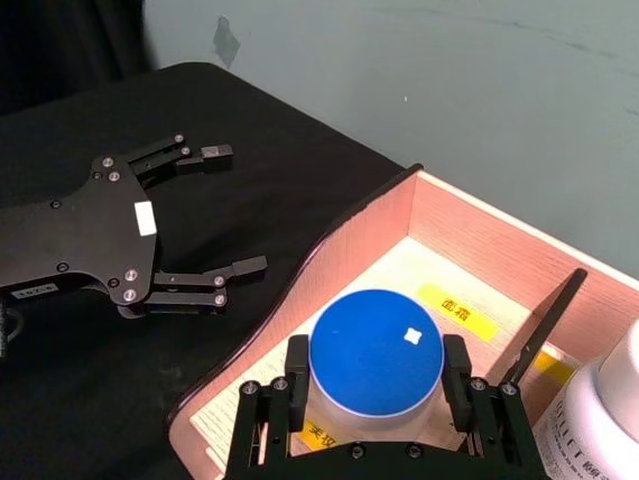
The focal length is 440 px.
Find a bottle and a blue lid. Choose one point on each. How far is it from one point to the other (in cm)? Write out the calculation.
Bottle: pixel (633, 417), depth: about 12.3 cm
Blue lid: pixel (374, 345), depth: about 15.3 cm
Offset in the image plane: about 7.2 cm
Depth offset = 15.3 - 12.3 = 3.0 cm
Straight-line distance = sqrt(offset in the image plane^2 + depth offset^2) = sqrt(7.2^2 + 3.0^2) = 7.8 cm
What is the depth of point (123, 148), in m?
0.522
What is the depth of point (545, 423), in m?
0.165
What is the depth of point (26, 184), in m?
0.467
